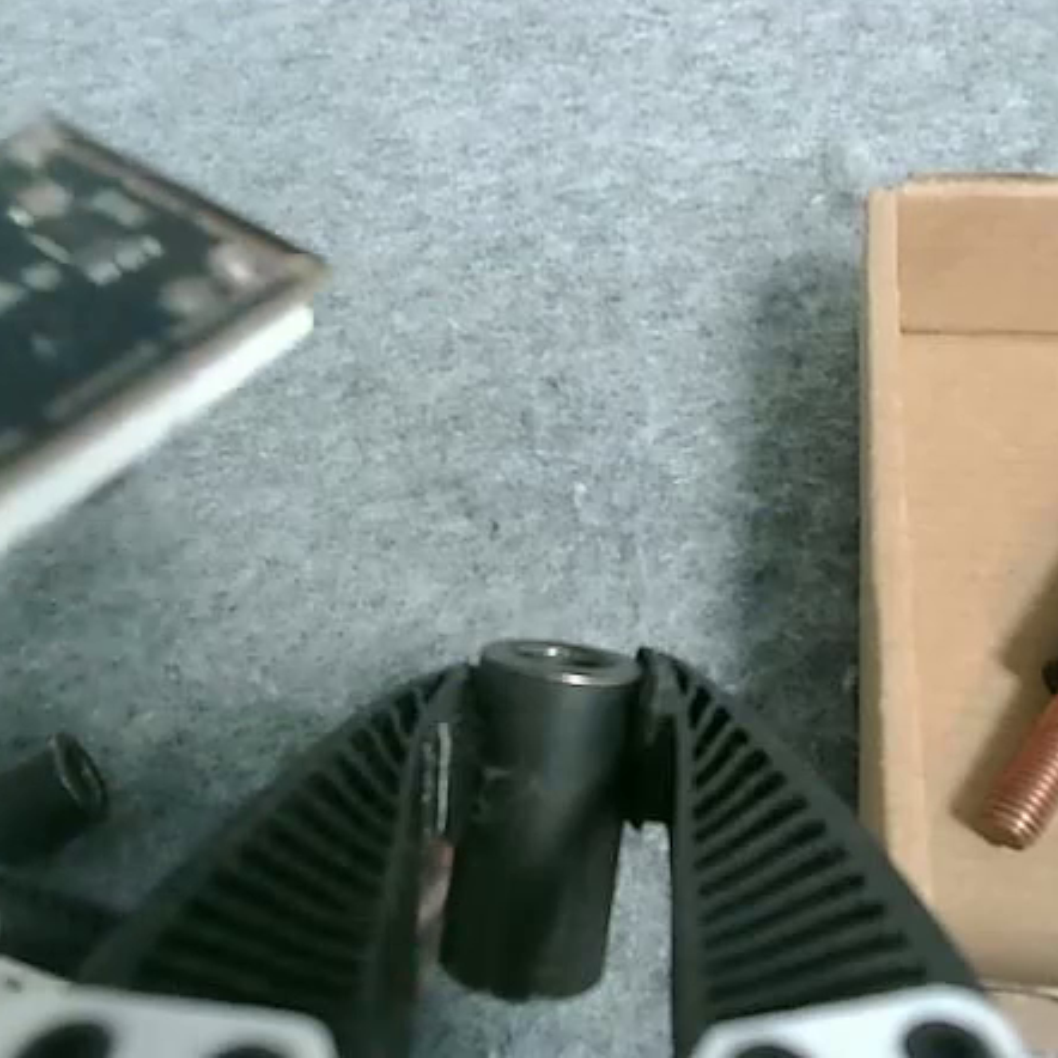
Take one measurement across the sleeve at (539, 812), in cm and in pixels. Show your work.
True size ≈ 3.9 cm
Edge pixels: (518, 998), (559, 641)
Apparent size = √((559 - 518)² + (998 - 641)²) = 359 px
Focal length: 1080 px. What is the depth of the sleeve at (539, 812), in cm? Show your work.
Distance = focal length × true size / apparent size = 1080 × 3.9 / 359 = 11.7 cm
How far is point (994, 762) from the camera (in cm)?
18.5
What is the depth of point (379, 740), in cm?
11.0
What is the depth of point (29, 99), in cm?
33.3
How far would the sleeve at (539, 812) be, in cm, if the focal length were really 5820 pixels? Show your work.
Distance = focal length × true size / apparent size = 5820 × 3.9 / 359 = 63.2 cm
